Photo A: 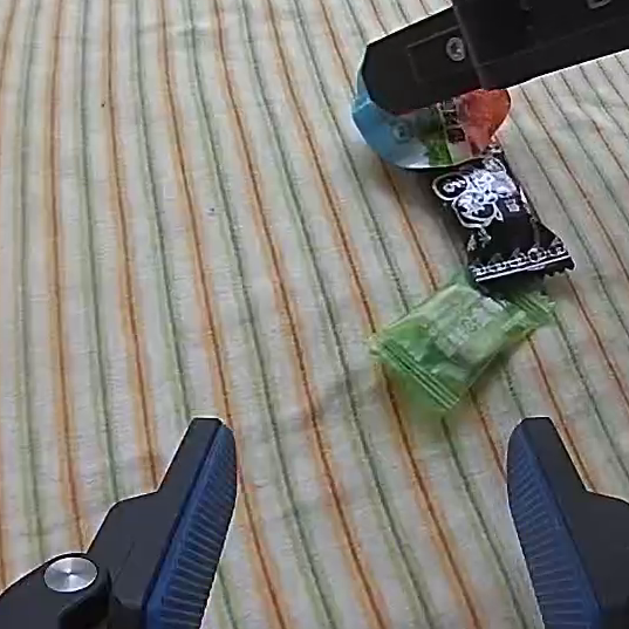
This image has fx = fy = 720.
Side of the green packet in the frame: right.
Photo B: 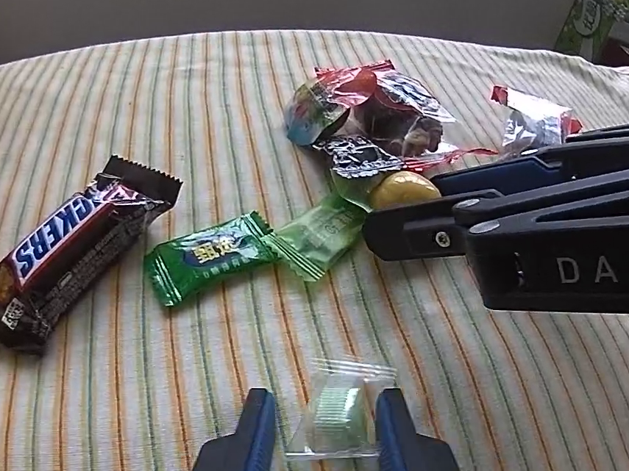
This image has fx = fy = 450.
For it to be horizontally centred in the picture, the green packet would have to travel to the right.
